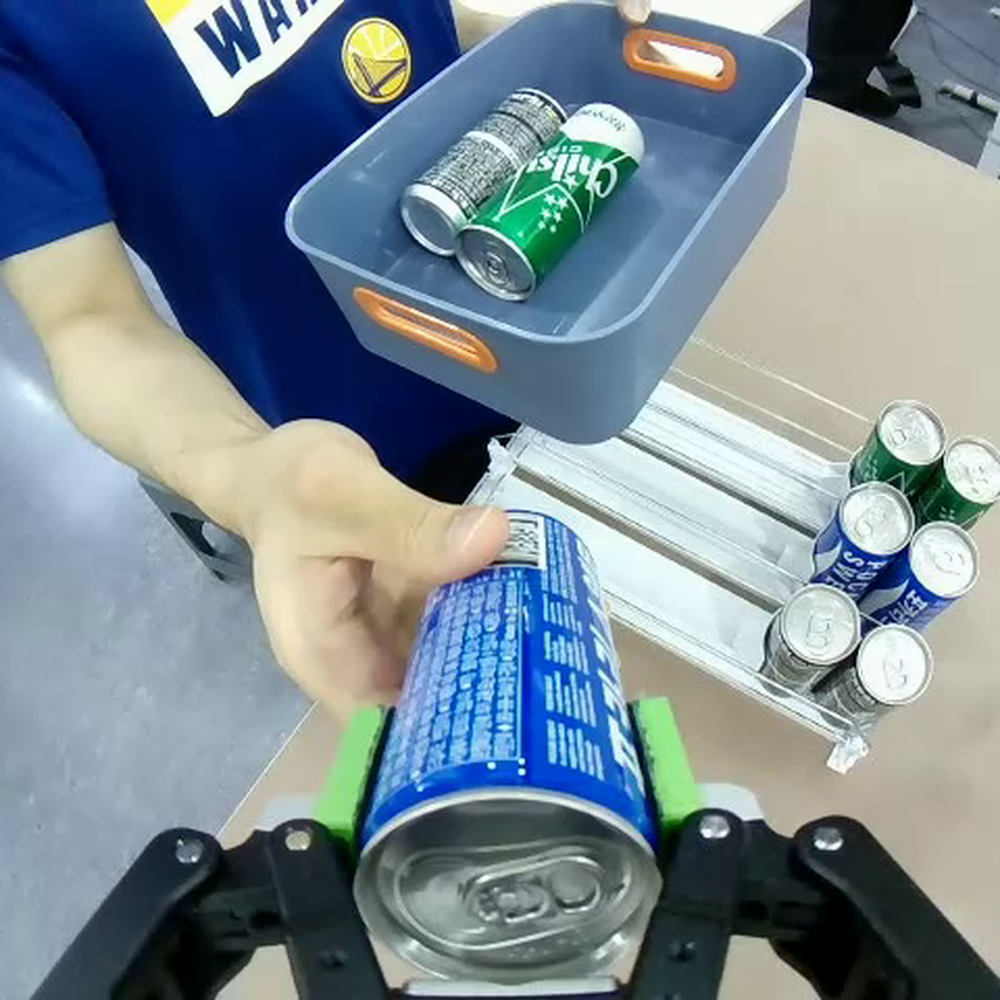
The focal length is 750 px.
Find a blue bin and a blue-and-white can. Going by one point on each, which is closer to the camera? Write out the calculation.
Blue bin: pixel (719, 201), depth ≈ 32.4 cm
Blue-and-white can: pixel (498, 667), depth ≈ 13.2 cm
Depths: 13.2 < 32.4
Answer: blue-and-white can
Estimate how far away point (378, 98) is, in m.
0.445
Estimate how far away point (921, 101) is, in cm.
215.1
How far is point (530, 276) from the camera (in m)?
0.383
